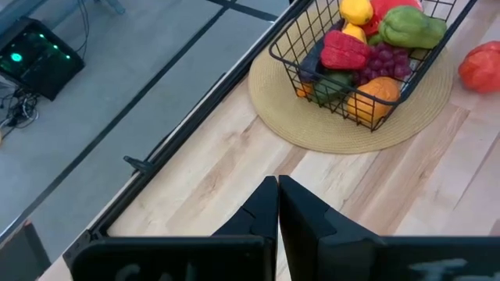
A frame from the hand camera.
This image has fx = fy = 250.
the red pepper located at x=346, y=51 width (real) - 72 millimeters
